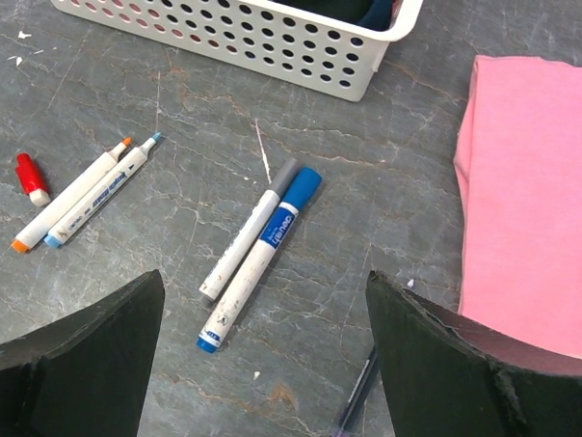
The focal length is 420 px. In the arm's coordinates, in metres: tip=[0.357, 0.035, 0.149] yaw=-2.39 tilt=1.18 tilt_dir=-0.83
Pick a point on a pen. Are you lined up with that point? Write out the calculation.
Pen: pixel (215, 282)
Going straight down, the gripper lands at: (260, 316)
Offset right in the image ≈ -0.030 m
Offset up in the image ≈ 0.022 m
Image right, in the arm's axes = (cos(yaw), sin(yaw)) = (cos(-2.39), sin(-2.39)) = (-0.731, -0.683)
Image up, in the arm's axes = (-sin(yaw), cos(yaw)) = (0.683, -0.731)
Move = offset right × image right + offset up × image up = -0.030 × (-0.731, -0.683) + 0.022 × (0.683, -0.731) = (0.037, 0.004) m
New position = tip + move = (0.357, 0.035) + (0.037, 0.004) = (0.394, 0.039) m
Length of the move = √(0.037² + 0.004²) = 0.037 m
Lined up (within 0.02 m)? 0.037 ≥ 0.02, so no
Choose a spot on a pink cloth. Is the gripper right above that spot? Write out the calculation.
Pink cloth: pixel (567, 156)
Going straight down, the gripper lands at: (260, 316)
Offset right in the image ≈ 0.206 m
Offset up in the image ≈ 0.102 m
Image right, in the arm's axes = (cos(yaw), sin(yaw)) = (cos(-2.39), sin(-2.39)) = (-0.731, -0.683)
Image up, in the arm's axes = (-sin(yaw), cos(yaw)) = (0.683, -0.731)
Move = offset right × image right + offset up × image up = 0.206 × (-0.731, -0.683) + 0.102 × (0.683, -0.731) = (-0.081, -0.215) m
New position = tip + move = (0.357, 0.035) + (-0.081, -0.215) = (0.276, -0.180) m
Length of the move = √((-0.081)² + (-0.215)²) = 0.230 m
Lined up (within 0.02 m)? 0.230 ≥ 0.02, so no
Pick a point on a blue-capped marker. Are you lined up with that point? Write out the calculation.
Blue-capped marker: pixel (303, 188)
Going straight down, the gripper lands at: (260, 316)
Offset right in the image ≈ 0.029 m
Offset up in the image ≈ 0.087 m
Image right, in the arm's axes = (cos(yaw), sin(yaw)) = (cos(-2.39), sin(-2.39)) = (-0.731, -0.683)
Image up, in the arm's axes = (-sin(yaw), cos(yaw)) = (0.683, -0.731)
Move = offset right × image right + offset up × image up = 0.029 × (-0.731, -0.683) + 0.087 × (0.683, -0.731) = (0.038, -0.083) m
New position = tip + move = (0.357, 0.035) + (0.038, -0.083) = (0.395, -0.048) m
Length of the move = √(0.038² + (-0.083)²) = 0.091 m
Lined up (within 0.02 m)? 0.091 ≥ 0.02, so no
